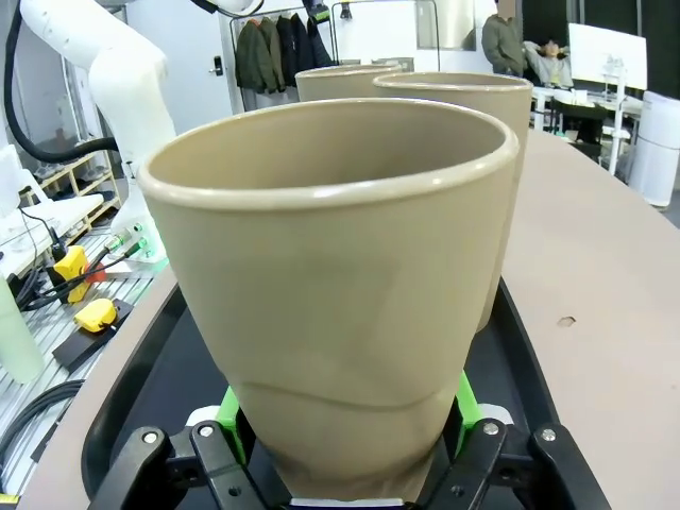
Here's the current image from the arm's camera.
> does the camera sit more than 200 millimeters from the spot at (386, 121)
No
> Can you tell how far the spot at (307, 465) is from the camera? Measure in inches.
Approx. 4.0 inches
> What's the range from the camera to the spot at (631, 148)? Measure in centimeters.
Approx. 223.9 centimeters
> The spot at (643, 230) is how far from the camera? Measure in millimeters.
Approx. 344 millimeters
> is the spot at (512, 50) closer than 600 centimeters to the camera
Yes
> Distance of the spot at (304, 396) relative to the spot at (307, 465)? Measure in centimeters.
Approx. 3.9 centimeters
